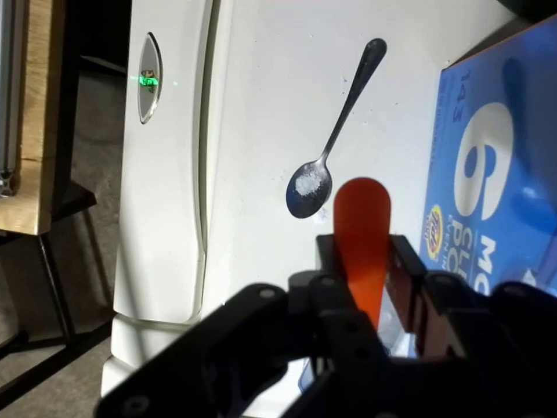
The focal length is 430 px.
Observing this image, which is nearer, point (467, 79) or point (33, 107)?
point (467, 79)

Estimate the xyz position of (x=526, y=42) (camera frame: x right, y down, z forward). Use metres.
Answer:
(0.140, -0.094, 0.238)

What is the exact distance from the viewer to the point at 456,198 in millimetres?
322

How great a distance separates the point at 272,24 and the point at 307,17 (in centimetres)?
3.2

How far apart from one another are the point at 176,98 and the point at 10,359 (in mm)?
1349

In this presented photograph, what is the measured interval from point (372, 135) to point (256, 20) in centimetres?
15.2

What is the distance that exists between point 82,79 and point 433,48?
3.790 feet

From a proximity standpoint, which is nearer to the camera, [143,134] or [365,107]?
[365,107]

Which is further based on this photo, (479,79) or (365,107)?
(365,107)

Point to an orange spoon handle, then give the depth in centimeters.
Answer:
(362, 232), 15.8 centimeters

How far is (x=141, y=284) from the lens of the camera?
497 mm

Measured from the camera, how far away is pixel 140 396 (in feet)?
0.275

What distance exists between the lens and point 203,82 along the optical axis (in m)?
0.422

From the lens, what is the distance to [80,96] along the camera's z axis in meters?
1.279

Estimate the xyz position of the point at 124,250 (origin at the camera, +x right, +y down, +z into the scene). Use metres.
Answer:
(-0.181, 0.049, 0.506)

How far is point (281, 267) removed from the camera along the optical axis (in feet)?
1.425

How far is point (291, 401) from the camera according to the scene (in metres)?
0.455

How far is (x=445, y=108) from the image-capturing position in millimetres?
369
